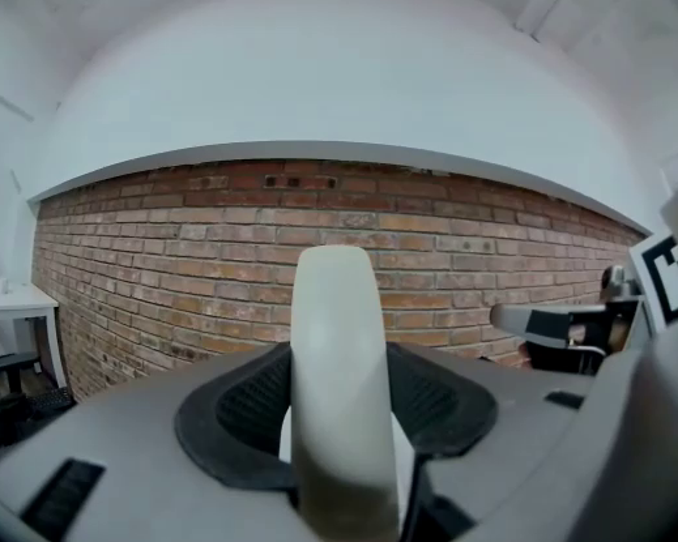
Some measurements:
(1) Could you figure out which of the spot at [340, 89] and the spot at [485, 222] is farther away?
Solution: the spot at [485, 222]
(2) Find the brick wall and give the pixel. Write n/a for anything that's not in the picture.
Solution: [469, 267]
(3) How far is the spot at [399, 312] from me, looking through this camera?
Solution: approx. 57.4 cm
